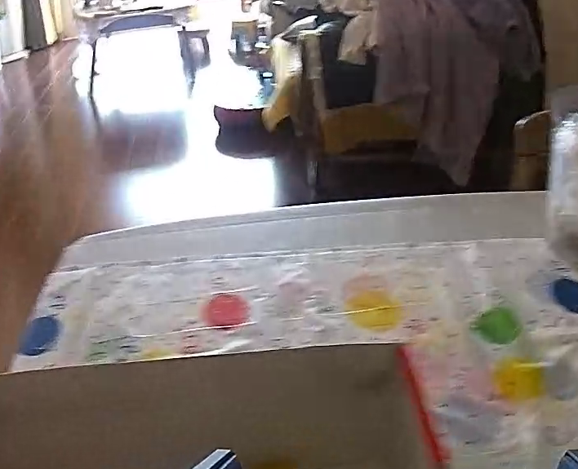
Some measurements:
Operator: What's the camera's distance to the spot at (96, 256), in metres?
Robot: 0.614 m
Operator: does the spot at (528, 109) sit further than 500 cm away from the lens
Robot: Nope
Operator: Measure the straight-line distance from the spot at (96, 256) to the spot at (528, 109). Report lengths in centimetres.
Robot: 182.2 cm
